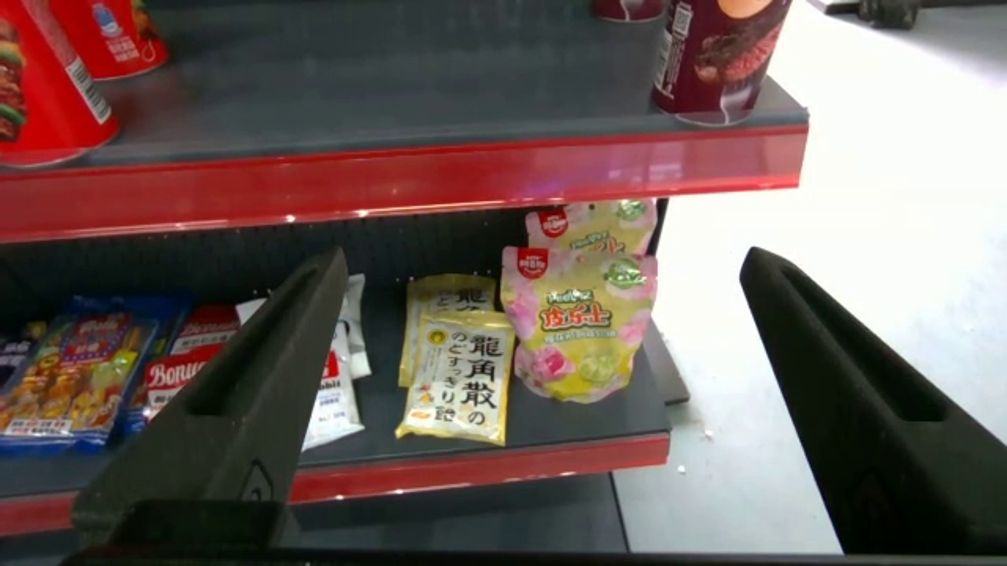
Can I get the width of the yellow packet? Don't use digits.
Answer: One hundred twenty-two millimetres.
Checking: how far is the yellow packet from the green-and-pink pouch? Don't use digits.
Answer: One hundred ninety-six millimetres.
